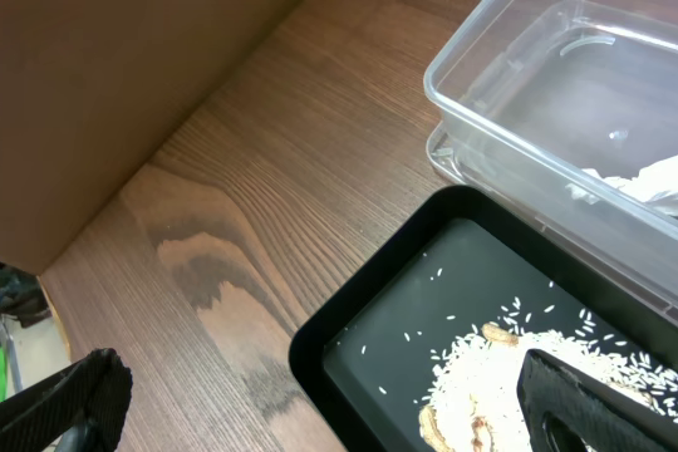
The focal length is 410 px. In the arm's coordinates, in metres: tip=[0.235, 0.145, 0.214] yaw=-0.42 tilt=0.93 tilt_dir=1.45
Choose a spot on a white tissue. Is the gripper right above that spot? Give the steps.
White tissue: at (673, 186)
Where the gripper would land: (439, 396)
Offset right in the image ≈ 0.158 m
Offset up in the image ≈ 0.118 m
Image right, in the arm's axes = (cos(yaw), sin(yaw)) = (cos(-0.42), sin(-0.42)) = (0.913, -0.408)
Image up, in the arm's axes = (-sin(yaw), cos(yaw)) = (0.408, 0.913)
Move = offset right * image right + offset up * image up = 0.158 * (0.913, -0.408) + 0.118 * (0.408, 0.913) = (0.192, 0.043) m
New position = tip + move = (0.235, 0.145) + (0.192, 0.043) = (0.427, 0.188) m
Length of the move = sqrt(0.192^2 + 0.043^2) = 0.197 m
Lined up (within 0.02 m)? 0.197 >= 0.02, so no
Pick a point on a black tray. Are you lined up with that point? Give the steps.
Black tray: at (465, 237)
Where the gripper would land: (439, 396)
Offset right in the image ≈ 0.031 m
Offset up in the image ≈ 0.115 m
Image right, in the arm's axes = (cos(yaw), sin(yaw)) = (cos(-0.42), sin(-0.42)) = (0.913, -0.408)
Image up, in the arm's axes = (-sin(yaw), cos(yaw)) = (0.408, 0.913)
Move = offset right * image right + offset up * image up = 0.031 * (0.913, -0.408) + 0.115 * (0.408, 0.913) = (0.075, 0.092) m
New position = tip + move = (0.235, 0.145) + (0.075, 0.092) = (0.310, 0.237) m
Length of the move = sqrt(0.075^2 + 0.092^2) = 0.119 m
Lined up (within 0.02 m)? 0.119 >= 0.02, so no
